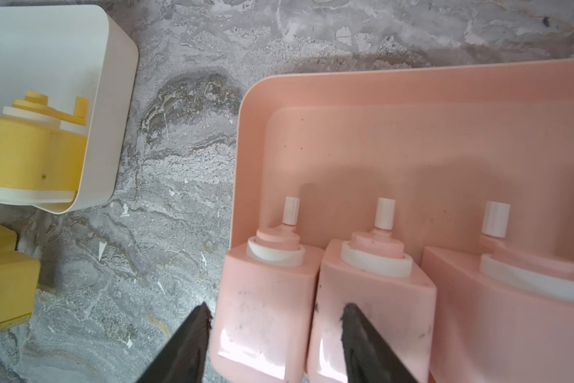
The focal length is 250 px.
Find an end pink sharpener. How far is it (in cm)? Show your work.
Pixel: (263, 305)
Edges: (219, 287), (313, 303)
Size in the image = √((313 - 219)² + (303 - 287)²) = 95 px
True size ≈ 5.1 cm
Distance from the camera = focal length × true size / size in the image = 250 × 5.1 / 95 = 13.4 cm
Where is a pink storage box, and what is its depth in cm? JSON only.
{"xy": [433, 115], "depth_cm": 18.0}
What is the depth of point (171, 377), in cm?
6.3
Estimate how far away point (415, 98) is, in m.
0.177
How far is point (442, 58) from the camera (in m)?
0.183
